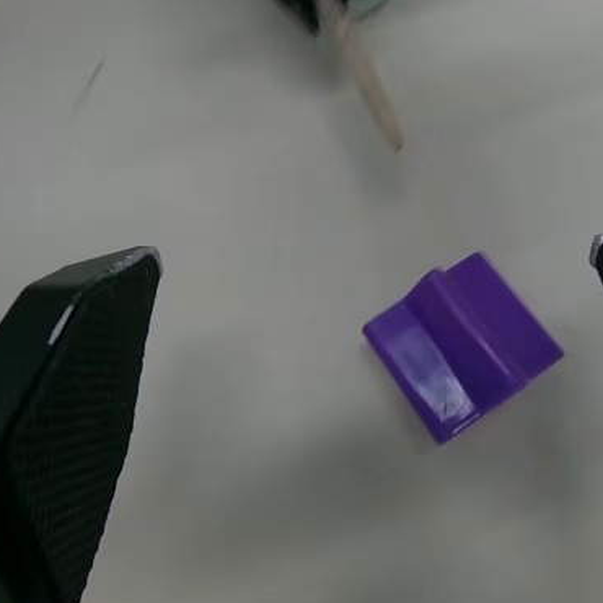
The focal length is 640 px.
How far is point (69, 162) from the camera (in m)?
0.173
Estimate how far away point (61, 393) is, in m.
0.065
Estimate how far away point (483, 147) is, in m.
0.172
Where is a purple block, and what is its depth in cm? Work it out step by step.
Location: (463, 346)
Edges: (401, 386), (518, 298)
Size in pixels = √((518 - 401)² + (386 - 298)²) = 146 px
Physical size ≈ 3.0 cm
Distance = focal length × physical size / size in pixels = 640 × 3.0 / 146 = 13.2 cm
